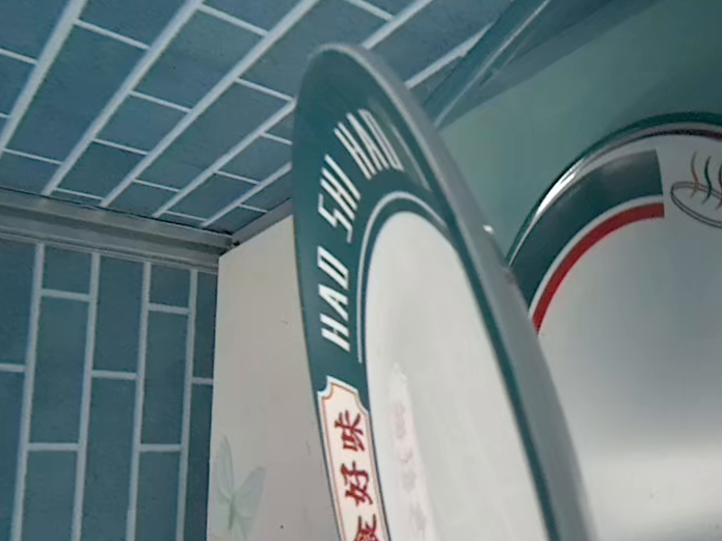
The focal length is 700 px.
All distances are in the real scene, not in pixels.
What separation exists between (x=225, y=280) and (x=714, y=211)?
1.850 ft

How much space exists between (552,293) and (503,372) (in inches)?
9.52

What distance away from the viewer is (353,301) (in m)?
0.200

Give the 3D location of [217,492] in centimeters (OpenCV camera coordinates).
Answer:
(-12.1, 19.1, 70.4)

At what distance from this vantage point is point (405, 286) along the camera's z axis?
0.174m

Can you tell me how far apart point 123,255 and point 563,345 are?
1.877ft

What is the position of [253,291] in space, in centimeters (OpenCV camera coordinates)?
(-8.4, 2.0, 68.9)

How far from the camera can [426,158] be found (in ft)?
0.341

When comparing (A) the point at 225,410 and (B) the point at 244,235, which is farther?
(B) the point at 244,235

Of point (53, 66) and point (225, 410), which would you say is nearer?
point (53, 66)

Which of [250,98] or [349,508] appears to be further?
[250,98]

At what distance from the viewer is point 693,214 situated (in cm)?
25.5

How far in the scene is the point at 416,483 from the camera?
0.654 ft

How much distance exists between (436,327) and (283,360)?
46.8 cm

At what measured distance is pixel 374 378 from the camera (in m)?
0.206

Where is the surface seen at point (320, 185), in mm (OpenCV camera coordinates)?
(-8, -19, 190)

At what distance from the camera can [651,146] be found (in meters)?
0.266

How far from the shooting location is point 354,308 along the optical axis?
0.658 feet

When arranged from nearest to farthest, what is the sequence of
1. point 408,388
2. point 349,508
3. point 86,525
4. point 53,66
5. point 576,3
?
point 408,388 < point 349,508 < point 576,3 < point 53,66 < point 86,525

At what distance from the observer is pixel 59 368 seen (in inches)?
29.48

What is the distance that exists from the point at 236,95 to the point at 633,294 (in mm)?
329

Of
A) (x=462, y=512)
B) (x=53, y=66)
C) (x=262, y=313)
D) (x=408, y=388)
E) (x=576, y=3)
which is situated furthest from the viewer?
(x=262, y=313)

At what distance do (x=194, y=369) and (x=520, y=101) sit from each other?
49.9cm
